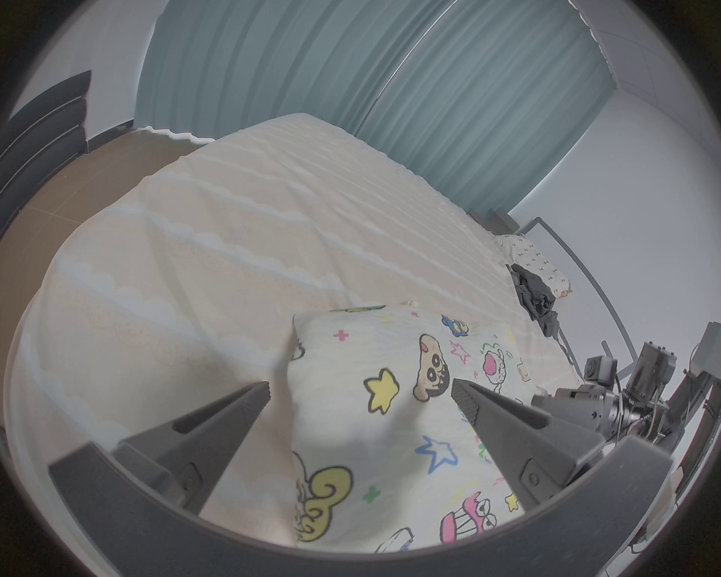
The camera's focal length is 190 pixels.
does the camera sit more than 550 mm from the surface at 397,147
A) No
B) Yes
B) Yes
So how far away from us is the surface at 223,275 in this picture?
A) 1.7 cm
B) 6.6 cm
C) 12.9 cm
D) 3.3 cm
C) 12.9 cm
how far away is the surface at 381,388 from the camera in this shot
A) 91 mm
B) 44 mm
A) 91 mm
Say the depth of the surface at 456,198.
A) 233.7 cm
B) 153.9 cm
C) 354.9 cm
B) 153.9 cm
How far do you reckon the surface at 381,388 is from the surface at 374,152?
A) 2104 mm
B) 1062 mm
B) 1062 mm
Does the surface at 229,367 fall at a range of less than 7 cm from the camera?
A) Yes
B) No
B) No
